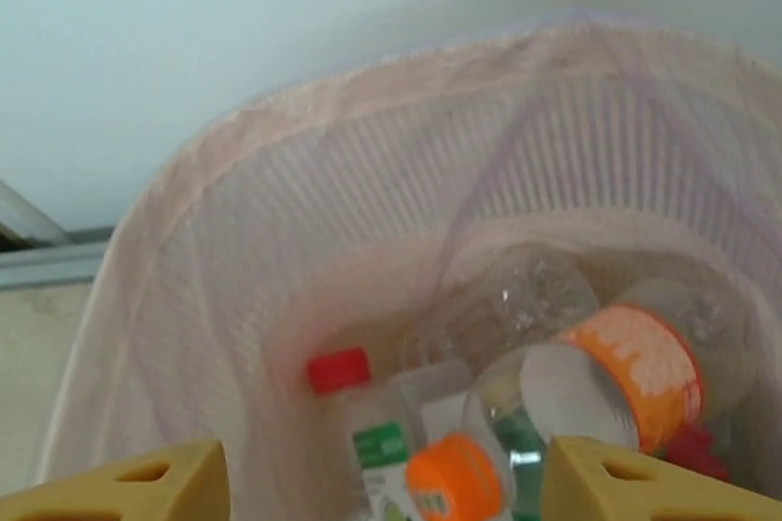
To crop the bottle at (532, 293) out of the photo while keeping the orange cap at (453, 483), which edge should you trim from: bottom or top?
Top
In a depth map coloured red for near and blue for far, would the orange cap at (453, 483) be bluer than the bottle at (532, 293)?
No
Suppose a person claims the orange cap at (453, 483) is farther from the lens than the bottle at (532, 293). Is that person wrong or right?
Wrong
